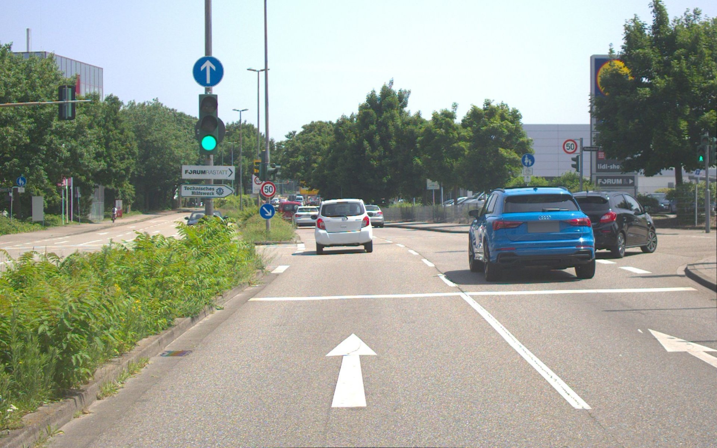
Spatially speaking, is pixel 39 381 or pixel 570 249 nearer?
pixel 39 381

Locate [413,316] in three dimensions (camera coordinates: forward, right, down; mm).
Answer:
(16088, 723, 1211)

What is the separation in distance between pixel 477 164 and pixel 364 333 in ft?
178

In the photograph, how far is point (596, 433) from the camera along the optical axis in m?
8.20

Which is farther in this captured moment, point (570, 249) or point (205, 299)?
point (570, 249)

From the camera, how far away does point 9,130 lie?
71205 millimetres

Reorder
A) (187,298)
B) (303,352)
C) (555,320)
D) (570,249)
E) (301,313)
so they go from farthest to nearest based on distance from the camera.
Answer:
(570,249) > (301,313) > (555,320) > (187,298) > (303,352)

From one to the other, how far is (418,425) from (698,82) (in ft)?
132

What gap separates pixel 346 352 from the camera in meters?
12.4

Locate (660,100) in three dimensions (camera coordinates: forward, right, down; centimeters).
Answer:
(4782, 1139, -443)

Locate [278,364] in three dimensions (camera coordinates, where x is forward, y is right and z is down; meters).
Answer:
(11.66, -0.71, 1.32)

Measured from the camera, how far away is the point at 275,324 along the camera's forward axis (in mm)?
15323

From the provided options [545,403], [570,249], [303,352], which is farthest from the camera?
[570,249]

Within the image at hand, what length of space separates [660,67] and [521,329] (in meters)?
35.8

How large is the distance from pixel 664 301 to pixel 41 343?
10.9 metres

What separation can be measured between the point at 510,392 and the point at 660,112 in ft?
129

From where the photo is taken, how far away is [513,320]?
15249 millimetres

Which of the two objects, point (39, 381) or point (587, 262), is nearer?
point (39, 381)

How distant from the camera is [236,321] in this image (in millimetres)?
15973

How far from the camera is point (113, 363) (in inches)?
421

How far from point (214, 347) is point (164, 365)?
139 centimetres

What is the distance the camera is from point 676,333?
13806 millimetres

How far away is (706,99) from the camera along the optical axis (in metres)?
47.4
